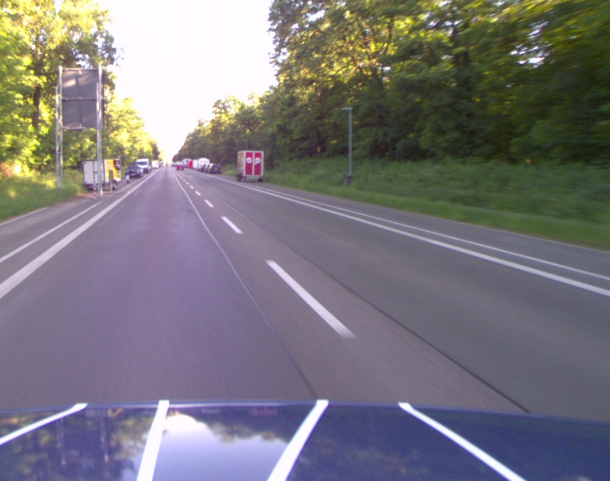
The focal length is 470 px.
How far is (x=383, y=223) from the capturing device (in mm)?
13672

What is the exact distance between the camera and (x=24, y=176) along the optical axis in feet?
87.9

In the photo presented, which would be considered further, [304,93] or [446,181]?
[304,93]

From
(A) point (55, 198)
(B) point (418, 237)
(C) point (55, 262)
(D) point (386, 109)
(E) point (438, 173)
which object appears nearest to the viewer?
(C) point (55, 262)

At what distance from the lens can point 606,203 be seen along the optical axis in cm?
1653

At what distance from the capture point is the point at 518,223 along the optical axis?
44.5 feet

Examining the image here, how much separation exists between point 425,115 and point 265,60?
16.2m

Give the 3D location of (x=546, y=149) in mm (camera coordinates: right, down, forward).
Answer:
(9936, -4207, 24147)

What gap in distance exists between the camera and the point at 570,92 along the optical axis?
22393mm

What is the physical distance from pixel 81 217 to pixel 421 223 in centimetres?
987

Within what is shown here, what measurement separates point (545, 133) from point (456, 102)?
10.9 m

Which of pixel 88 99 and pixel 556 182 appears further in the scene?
pixel 88 99

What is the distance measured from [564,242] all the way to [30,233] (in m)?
12.0

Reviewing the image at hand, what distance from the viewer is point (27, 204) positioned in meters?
15.3

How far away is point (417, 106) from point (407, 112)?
0.80 m

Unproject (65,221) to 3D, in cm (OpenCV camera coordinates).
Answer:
(-704, -43, 1264)

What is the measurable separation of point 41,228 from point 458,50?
26479 mm

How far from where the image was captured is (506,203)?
19.3m

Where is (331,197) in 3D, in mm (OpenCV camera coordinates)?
(919, -2022, 22775)

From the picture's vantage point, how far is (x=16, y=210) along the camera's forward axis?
45.5 feet

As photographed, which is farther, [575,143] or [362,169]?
[362,169]

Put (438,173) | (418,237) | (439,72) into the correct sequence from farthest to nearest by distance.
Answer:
1. (439,72)
2. (438,173)
3. (418,237)

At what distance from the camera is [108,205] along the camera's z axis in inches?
691
